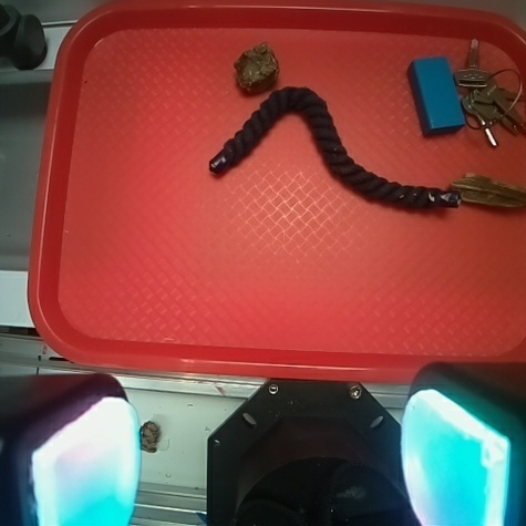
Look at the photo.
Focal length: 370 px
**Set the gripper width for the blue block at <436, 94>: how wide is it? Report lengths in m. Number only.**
0.033

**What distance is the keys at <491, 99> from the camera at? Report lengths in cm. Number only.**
28.5

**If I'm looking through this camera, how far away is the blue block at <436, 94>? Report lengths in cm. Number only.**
27.9

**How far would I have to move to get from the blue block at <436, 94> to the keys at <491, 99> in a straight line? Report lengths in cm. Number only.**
5.1

